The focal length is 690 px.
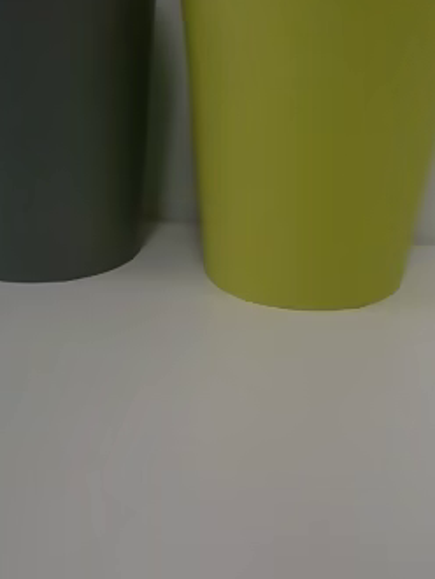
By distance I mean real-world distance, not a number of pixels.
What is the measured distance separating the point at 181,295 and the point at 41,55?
7.27 inches

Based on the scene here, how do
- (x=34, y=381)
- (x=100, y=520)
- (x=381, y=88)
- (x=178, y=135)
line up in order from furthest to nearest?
(x=178, y=135) → (x=381, y=88) → (x=34, y=381) → (x=100, y=520)

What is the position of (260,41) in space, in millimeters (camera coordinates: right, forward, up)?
(26, 423, 146)

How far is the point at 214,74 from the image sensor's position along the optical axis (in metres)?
0.45

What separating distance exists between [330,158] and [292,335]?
0.12 metres

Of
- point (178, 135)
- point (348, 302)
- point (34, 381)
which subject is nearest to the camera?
point (34, 381)

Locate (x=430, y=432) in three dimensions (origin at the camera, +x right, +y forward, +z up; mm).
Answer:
(113, 354, -76)

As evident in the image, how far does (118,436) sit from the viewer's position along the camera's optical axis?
34.7 centimetres

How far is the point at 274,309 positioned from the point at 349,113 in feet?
0.47

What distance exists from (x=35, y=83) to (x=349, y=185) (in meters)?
0.22

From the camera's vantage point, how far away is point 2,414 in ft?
1.19

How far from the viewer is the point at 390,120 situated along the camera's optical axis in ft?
1.45

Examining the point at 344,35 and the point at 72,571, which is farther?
the point at 344,35

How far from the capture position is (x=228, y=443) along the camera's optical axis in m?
0.34

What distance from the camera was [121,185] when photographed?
1.794ft

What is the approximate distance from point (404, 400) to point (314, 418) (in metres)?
0.06

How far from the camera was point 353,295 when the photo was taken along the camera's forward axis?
496mm

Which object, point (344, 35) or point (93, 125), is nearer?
point (344, 35)

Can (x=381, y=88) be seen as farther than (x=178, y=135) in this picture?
No

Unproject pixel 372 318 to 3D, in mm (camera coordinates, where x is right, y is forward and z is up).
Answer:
(110, 484, -21)

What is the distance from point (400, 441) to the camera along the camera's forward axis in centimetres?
34.6

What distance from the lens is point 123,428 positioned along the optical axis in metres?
0.35

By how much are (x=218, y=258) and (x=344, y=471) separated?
9.29 inches
